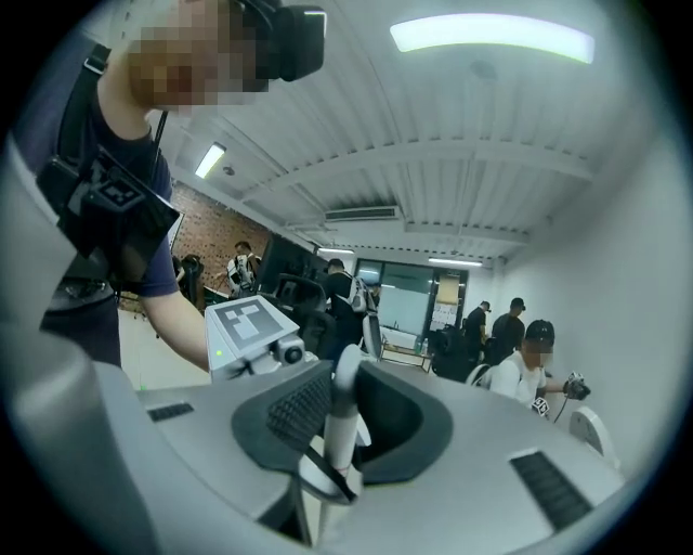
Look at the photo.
distance camera the spot at <266, 189>
Give it in meters. Number only. 2.69
distance camera the spot at <222, 227>
Give it in meters. Number only. 3.07
distance camera the spot at <223, 211>
Give it in meters. Number only. 3.03
distance camera the spot at <230, 243>
Give it in meters. Number only. 3.29
distance camera the spot at <432, 269>
Give it in meters. Number only. 4.39
distance camera the spot at <278, 128>
Give it in meters. Number only. 1.54
is the camera less than 1.3 m away from the spot at <377, 221>
Reply YES or NO. NO.
